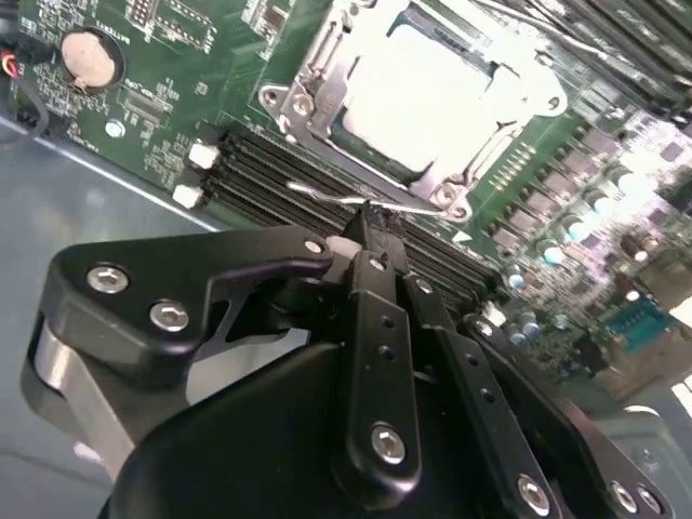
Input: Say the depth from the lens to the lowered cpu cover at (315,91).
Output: 163 millimeters
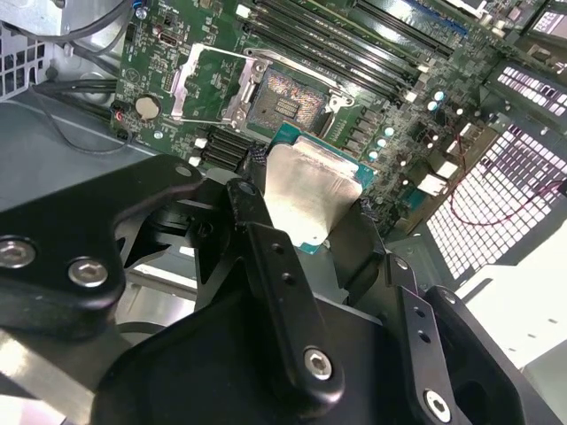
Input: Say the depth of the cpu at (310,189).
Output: 146 millimeters
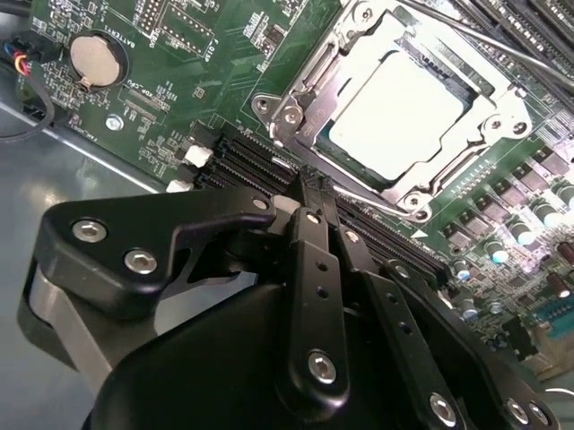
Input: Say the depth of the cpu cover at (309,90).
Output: 142 millimeters
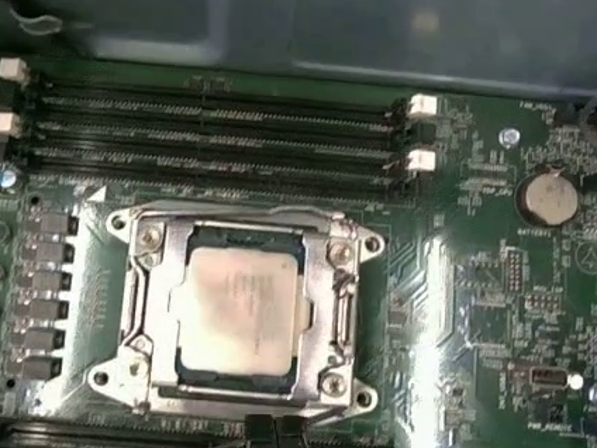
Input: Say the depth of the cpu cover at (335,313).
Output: 201 millimeters
